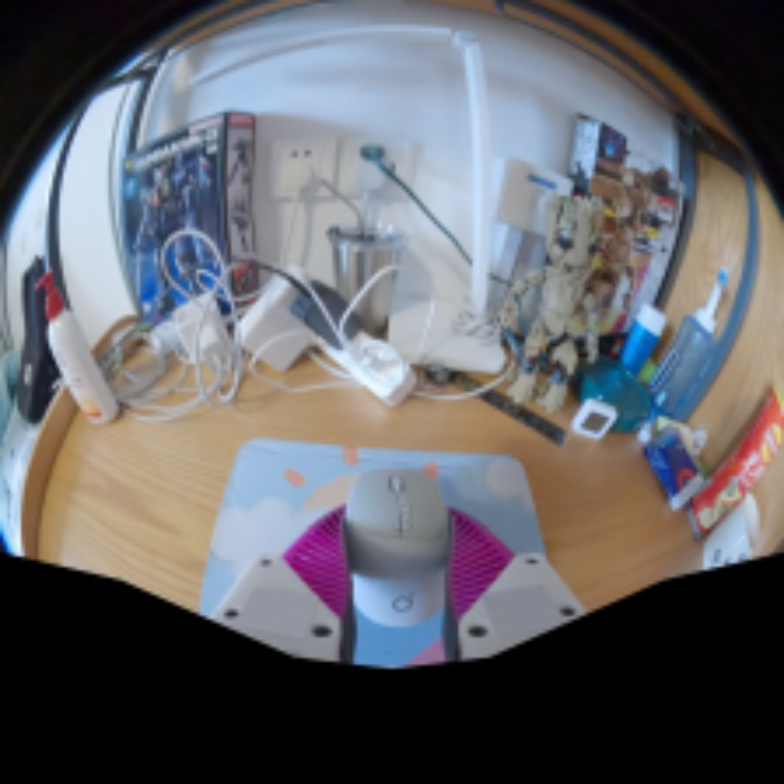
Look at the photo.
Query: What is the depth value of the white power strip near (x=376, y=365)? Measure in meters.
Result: 0.282
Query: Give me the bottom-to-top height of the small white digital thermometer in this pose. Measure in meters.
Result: 0.043
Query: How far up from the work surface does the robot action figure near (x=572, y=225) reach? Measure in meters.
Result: 0.221
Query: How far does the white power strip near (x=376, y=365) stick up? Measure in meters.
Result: 0.051
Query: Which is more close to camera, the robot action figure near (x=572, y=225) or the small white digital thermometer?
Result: robot action figure
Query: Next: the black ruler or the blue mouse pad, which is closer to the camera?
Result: blue mouse pad
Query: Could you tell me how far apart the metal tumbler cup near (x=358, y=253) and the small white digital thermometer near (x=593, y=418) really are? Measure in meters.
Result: 0.306
